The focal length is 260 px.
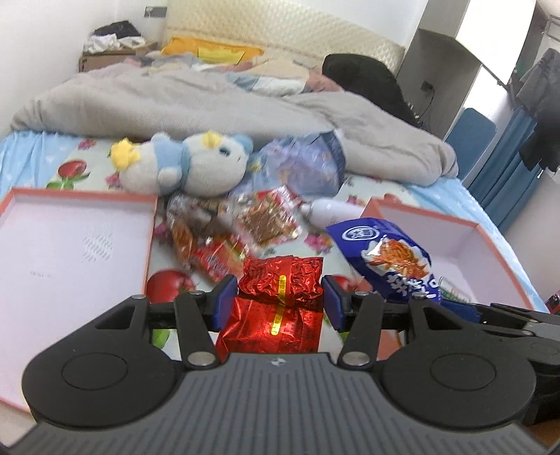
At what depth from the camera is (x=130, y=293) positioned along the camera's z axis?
28.9cm

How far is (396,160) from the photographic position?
0.73 meters

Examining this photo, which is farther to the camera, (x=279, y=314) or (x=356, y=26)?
(x=356, y=26)

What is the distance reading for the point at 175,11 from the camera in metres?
1.27

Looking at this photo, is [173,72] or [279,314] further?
[173,72]

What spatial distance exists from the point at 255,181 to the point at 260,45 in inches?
61.92

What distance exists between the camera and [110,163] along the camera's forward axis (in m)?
0.46

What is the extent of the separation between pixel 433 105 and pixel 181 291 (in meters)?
2.35

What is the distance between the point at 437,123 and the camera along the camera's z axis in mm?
1804

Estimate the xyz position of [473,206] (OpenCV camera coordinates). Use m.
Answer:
(0.818, -0.058, 0.890)

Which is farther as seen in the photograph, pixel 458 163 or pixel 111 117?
pixel 458 163

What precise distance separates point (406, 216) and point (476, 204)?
797mm

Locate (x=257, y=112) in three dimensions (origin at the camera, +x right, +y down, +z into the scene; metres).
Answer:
(-0.060, -0.285, 0.654)

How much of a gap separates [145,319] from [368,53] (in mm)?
2168

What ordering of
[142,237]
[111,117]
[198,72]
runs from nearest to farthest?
[142,237], [111,117], [198,72]

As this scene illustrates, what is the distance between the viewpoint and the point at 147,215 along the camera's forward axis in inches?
15.40

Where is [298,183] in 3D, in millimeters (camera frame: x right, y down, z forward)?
(38, -74, 525)

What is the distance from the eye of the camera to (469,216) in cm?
78.4

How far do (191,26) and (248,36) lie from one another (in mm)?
415

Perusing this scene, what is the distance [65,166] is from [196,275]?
392 millimetres

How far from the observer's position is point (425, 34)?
147.0 cm

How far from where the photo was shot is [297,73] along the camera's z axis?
0.99m

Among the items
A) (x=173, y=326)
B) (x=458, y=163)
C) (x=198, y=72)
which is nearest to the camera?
(x=173, y=326)
